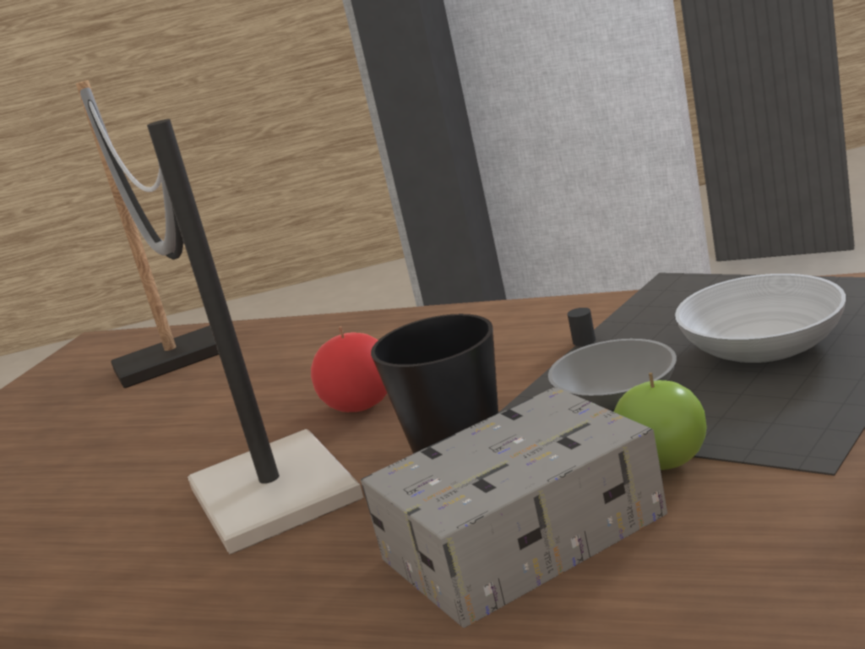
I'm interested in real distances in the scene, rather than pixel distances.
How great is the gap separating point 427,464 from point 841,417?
292 millimetres

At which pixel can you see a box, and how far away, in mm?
(514, 501), 642 mm

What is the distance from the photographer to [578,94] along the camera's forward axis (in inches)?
106.07

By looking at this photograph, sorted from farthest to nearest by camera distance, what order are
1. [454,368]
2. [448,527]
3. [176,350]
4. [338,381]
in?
[176,350] → [338,381] → [454,368] → [448,527]

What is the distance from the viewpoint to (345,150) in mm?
4265

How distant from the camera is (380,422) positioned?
927 mm

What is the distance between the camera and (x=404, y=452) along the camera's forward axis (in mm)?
866

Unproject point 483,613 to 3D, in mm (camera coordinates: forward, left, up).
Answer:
(648, -30, -168)

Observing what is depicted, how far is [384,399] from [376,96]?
185.0 cm

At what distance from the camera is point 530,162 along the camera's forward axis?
9.216 feet

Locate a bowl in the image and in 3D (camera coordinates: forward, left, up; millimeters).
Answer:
(612, 369), at (899, -145, -36)

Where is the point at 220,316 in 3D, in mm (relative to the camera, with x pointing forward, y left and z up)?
(788, 150, 6)

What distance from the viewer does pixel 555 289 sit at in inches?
115.34

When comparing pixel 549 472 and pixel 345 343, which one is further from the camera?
pixel 345 343

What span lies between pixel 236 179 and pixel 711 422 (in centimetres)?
364.3

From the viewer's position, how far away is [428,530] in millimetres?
633

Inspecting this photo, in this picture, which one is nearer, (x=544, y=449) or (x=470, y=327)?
(x=544, y=449)

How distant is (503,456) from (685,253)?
7.116 ft

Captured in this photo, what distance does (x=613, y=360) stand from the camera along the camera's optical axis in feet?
2.957
